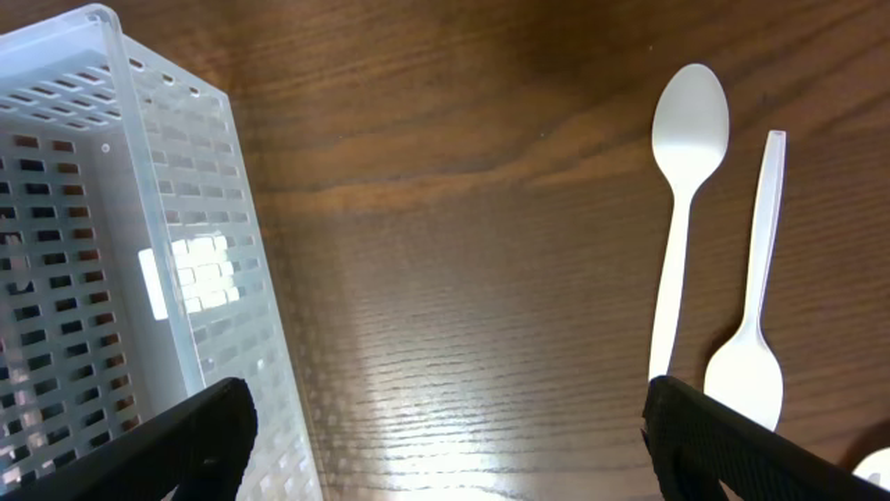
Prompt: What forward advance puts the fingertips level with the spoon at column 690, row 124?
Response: approximately 16.5 centimeters

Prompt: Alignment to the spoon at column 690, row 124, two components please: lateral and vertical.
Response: right 12.7 centimeters; up 3.4 centimeters

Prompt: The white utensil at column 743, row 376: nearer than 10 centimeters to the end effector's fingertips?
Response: no

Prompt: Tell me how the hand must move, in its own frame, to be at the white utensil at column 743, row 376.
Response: right 15.6 centimeters; down 8.5 centimeters; forward 11.3 centimeters

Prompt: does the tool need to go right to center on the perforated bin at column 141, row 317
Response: no

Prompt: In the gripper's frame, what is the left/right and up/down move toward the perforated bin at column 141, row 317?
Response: left 19.3 centimeters; down 8.8 centimeters

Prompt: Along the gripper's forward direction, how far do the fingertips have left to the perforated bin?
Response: approximately 16.9 centimeters

